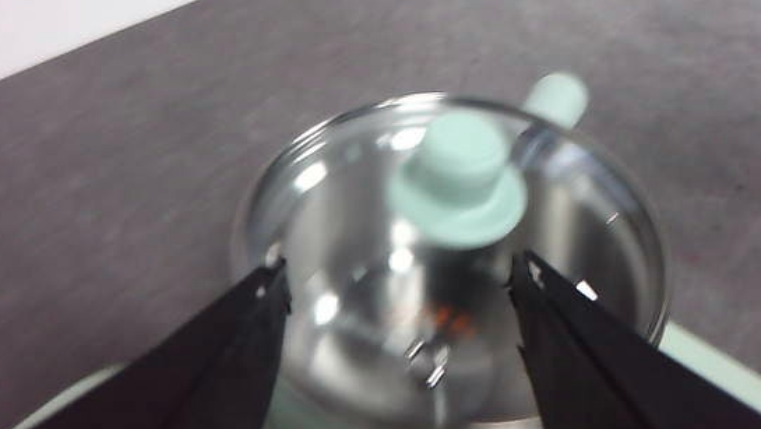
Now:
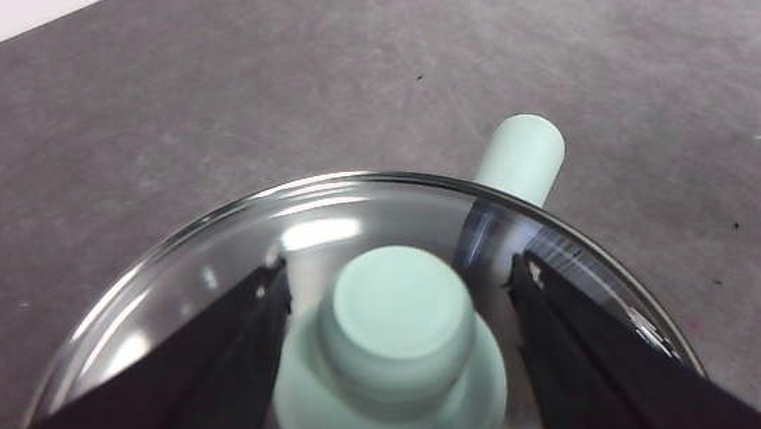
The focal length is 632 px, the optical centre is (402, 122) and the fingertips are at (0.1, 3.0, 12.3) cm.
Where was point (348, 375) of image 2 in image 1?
[433, 172]
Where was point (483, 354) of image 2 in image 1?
[513, 184]
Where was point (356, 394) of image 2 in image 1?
[437, 185]
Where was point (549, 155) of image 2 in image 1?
[575, 103]
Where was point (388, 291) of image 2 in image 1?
[457, 134]
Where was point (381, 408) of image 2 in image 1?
[451, 194]
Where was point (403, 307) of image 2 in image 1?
[466, 142]
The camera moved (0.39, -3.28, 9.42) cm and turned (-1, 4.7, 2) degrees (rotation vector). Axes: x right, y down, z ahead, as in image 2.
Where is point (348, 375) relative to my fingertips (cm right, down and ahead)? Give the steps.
Match in image 1: (433, 172)
Lens distortion: small
Corrected for the turn = (433, 172) rotated by (1, -4.7, -2) degrees = (383, 161)
Shift in y = 161 - 375 = -214 px
Pixels from centre = 161 - 122 = 39 px
Depth = (focal length * move down - pixels from centre * move ahead) / shift = (632 * (-3.28) - 39 * 9.42) / (-214) = (-2072.96 - 367.38) / (-214) = -2440.34 / (-214) = 11.4 cm
Right of the camera = (x - centre x) * depth / focal length = (348 - 402) * 11.4 / 632 = -1.0 cm
Down from the camera = (y - centre y) * depth / focal length = (375 - 122) * 11.4 / 632 = 4.6 cm
From the fingertips = (right, down, depth) - fingertips = (-1.0, 4.6, 11.4) - (0.1, 3.0, 12.3) = (-1.1, 1.6, -0.9) cm
If I closed now, would that point be between the fingertips? maybe
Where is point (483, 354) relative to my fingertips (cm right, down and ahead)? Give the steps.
Match in image 1: (513, 184)
Lens distortion: small
Corrected for the turn = (513, 184) rotated by (1, -4.7, -2) degrees = (462, 169)
Shift in y = 169 - 354 = -185 px
Pixels from centre = 169 - 122 = 47 px
Depth = (focal length * move down - pixels from centre * move ahead) / shift = (632 * (-3.28) - 47 * 9.42) / (-185) = (-2072.96 - 442.74) / (-185) = -2515.7 / (-185) = 13.6 cm
Right of the camera = (x - centre x) * depth / focal length = (483 - 402) * 13.6 / 632 = 1.7 cm
Down from the camera = (y - centre y) * depth / focal length = (354 - 122) * 13.6 / 632 = 5.0 cm
From the fingertips = (right, down, depth) - fingertips = (1.7, 5.0, 13.6) - (0.1, 3.0, 12.3) = (1.6, 2.0, 1.3) cm
If I closed now, would that point be between the fingertips? no
